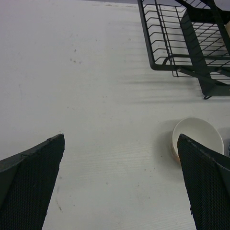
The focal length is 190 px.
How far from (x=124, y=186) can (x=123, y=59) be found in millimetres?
328

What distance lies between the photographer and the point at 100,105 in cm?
45.1

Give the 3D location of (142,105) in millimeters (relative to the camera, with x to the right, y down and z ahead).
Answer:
(68, -23, 465)

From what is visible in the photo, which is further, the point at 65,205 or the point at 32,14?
the point at 32,14

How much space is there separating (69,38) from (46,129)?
27.0cm

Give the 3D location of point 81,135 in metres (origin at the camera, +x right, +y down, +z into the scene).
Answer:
(-0.072, 0.044, 0.416)

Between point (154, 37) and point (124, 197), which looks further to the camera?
point (154, 37)

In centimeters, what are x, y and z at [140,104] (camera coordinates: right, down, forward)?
(6.5, -2.6, 46.5)

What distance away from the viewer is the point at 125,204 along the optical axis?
0.367 m

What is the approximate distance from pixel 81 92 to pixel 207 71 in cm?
29.4

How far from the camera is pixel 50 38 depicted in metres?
0.517

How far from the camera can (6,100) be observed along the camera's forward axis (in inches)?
16.90

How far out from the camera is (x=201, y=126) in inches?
15.73

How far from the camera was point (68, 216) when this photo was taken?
0.349 meters

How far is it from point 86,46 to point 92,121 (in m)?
0.222

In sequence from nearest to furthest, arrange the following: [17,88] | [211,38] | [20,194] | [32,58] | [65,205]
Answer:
[20,194] → [65,205] → [17,88] → [32,58] → [211,38]

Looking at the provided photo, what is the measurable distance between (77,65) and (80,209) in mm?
338

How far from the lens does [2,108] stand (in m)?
0.421

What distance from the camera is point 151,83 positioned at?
1.629 ft

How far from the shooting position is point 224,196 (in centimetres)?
7.7

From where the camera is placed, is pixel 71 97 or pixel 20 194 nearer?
pixel 20 194

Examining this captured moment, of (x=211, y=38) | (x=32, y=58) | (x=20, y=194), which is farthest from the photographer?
(x=211, y=38)

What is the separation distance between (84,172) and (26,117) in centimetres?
17.6
